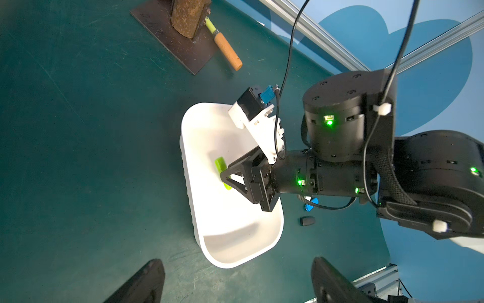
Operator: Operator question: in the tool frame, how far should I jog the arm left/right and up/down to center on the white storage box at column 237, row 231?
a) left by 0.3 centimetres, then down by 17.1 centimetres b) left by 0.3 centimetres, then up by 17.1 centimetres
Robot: a
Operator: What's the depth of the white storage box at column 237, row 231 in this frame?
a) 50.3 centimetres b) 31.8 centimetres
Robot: b
